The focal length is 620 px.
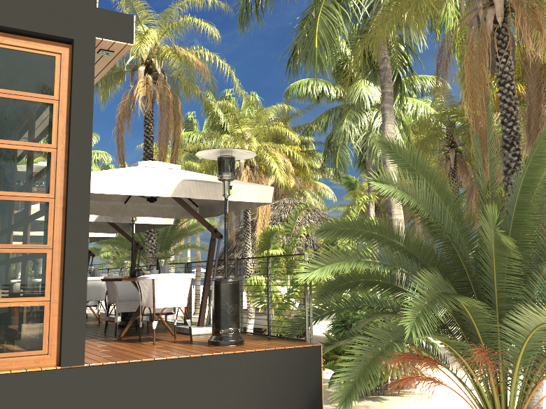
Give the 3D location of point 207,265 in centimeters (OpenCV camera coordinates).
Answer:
(-90, 84, 867)

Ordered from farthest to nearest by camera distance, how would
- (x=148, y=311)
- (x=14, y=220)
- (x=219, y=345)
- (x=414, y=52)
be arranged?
(x=414, y=52) > (x=148, y=311) > (x=219, y=345) > (x=14, y=220)

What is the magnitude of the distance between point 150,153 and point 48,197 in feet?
54.7

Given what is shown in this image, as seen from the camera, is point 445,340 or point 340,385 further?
point 445,340

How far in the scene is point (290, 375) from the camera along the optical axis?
21.5ft

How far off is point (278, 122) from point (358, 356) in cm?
2596

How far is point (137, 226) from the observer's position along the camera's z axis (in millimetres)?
12571

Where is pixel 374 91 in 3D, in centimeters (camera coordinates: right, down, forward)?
(495, -548, 2983)

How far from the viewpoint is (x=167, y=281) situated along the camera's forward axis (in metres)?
7.14

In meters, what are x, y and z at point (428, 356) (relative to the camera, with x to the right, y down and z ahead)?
(1.98, 1.94, 7.90)

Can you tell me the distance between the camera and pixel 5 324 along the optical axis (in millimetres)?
5318

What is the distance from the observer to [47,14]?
5.66 meters

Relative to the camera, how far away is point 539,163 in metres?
6.53

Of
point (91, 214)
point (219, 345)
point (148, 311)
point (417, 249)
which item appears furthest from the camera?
point (91, 214)

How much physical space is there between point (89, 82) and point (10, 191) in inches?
47.8

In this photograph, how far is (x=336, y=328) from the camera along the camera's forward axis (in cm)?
1378

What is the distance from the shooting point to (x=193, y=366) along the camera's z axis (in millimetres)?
6017

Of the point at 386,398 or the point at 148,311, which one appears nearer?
the point at 148,311

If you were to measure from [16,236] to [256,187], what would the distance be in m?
3.16

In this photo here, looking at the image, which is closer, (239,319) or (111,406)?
(111,406)

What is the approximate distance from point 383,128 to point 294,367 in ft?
32.2

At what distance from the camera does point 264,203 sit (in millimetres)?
8155

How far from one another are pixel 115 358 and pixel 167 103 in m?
16.4
